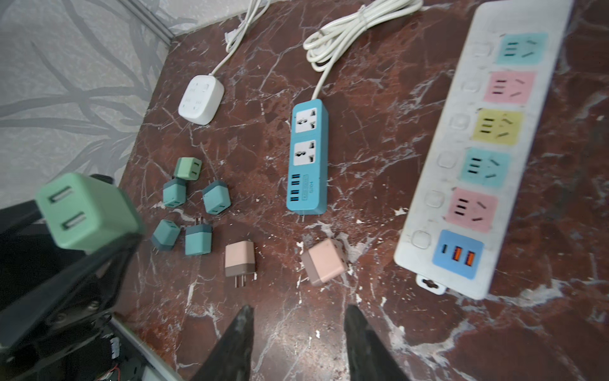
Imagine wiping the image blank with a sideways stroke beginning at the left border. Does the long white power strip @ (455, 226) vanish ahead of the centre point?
no
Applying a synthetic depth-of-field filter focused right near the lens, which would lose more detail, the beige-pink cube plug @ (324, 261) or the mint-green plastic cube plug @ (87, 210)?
the beige-pink cube plug
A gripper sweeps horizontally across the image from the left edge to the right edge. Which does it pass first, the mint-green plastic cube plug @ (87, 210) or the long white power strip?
the mint-green plastic cube plug
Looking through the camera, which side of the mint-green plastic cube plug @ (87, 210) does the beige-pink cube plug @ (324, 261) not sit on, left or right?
left
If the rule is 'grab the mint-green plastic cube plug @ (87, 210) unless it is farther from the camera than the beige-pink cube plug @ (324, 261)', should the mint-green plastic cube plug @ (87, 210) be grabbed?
yes
